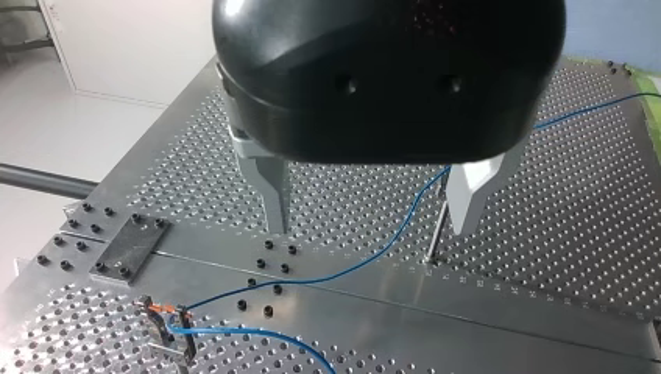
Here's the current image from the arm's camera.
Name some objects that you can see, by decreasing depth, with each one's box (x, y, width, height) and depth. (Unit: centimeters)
metal rod: [0, 164, 98, 35], 69.3 cm
metal rod: [426, 201, 23, 62], 57.4 cm
metal plate: [0, 243, 661, 131], 49.4 cm

